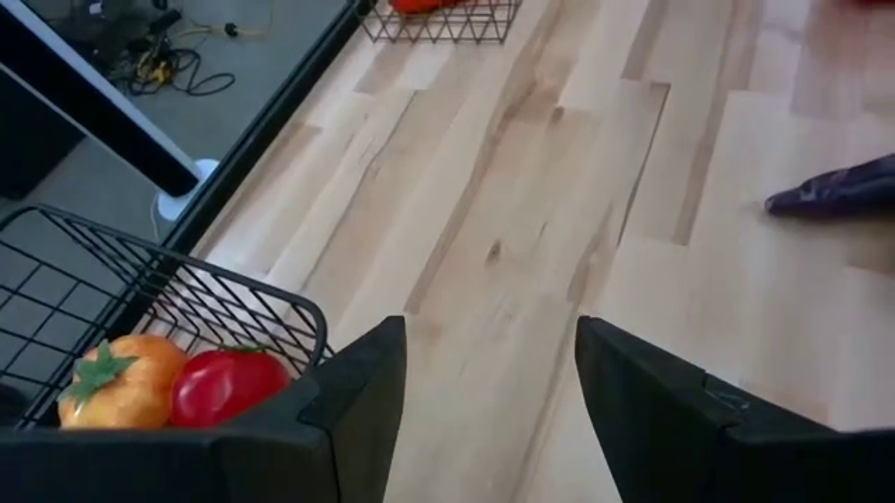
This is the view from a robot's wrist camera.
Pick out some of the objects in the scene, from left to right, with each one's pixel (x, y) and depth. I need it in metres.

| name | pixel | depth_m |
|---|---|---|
| orange pumpkin | [127, 382] | 0.292 |
| red tomato | [214, 387] | 0.267 |
| purple eggplant | [867, 187] | 0.274 |

